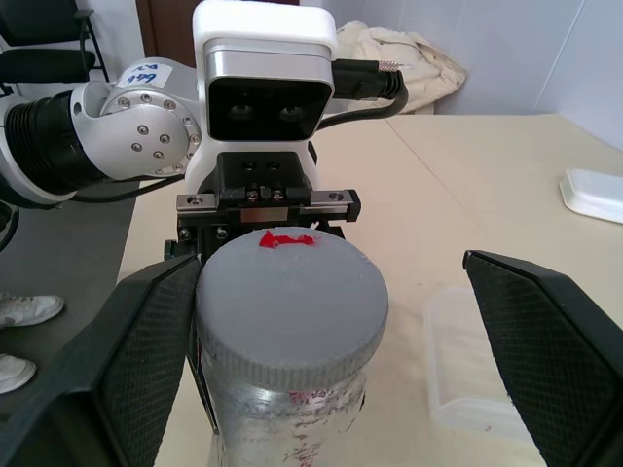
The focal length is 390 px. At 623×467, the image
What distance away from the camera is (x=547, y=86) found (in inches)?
30.97

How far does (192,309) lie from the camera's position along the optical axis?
0.298 feet

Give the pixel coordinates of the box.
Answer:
(467,361)

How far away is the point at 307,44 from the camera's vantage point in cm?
12.0

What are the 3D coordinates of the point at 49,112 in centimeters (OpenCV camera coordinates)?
(-14.6, -6.9, 21.8)

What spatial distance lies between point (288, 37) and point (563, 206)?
1.680ft

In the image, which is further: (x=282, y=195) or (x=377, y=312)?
(x=282, y=195)

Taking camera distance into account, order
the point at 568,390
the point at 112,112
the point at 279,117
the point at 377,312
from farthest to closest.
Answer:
1. the point at 112,112
2. the point at 279,117
3. the point at 377,312
4. the point at 568,390

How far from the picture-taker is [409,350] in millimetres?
303

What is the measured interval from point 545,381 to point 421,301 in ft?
0.925

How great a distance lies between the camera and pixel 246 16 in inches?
4.44

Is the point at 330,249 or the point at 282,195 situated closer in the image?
the point at 330,249

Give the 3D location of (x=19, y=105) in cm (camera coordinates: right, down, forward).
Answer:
(-16.9, -7.6, 22.6)

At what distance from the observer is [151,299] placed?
7.0cm

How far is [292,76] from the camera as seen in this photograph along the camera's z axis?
0.117 metres

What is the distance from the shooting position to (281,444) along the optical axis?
0.093m

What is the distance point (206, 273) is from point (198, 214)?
0.055m

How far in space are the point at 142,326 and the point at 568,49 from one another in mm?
939
